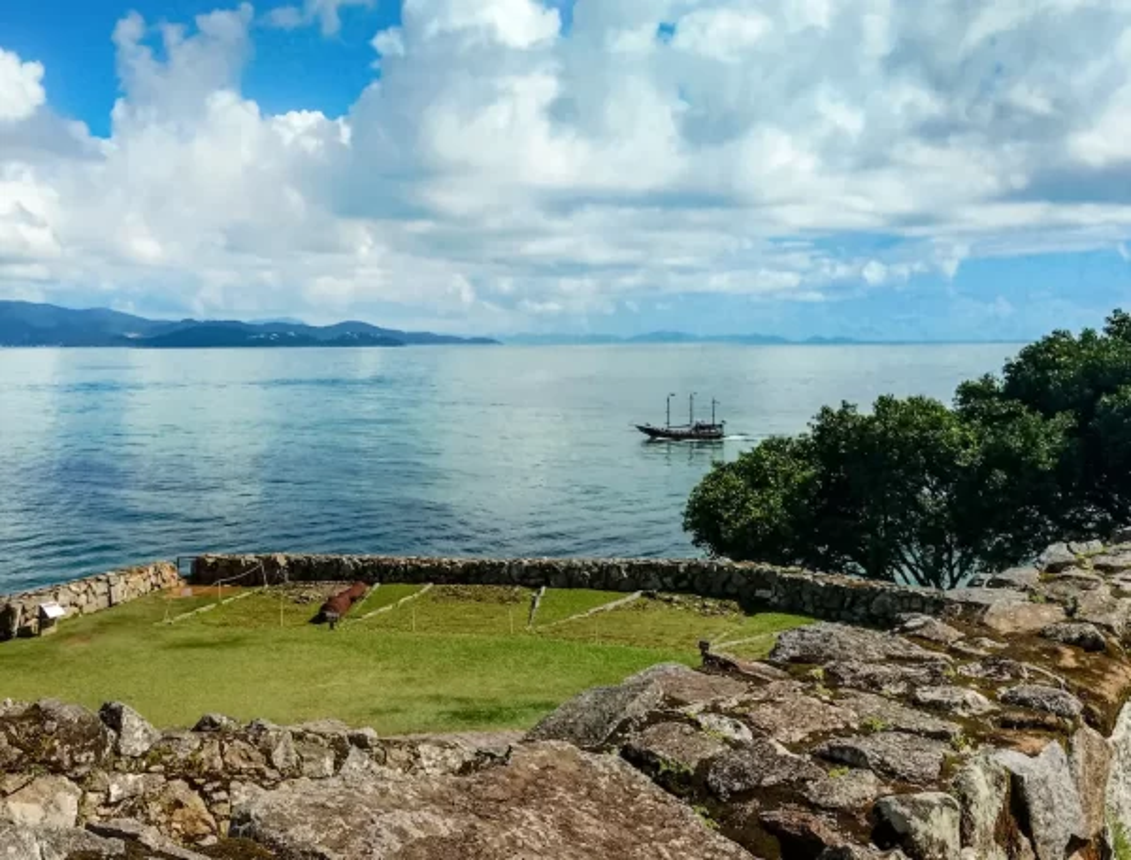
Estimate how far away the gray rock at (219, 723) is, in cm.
674.2
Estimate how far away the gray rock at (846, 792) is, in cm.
455.1
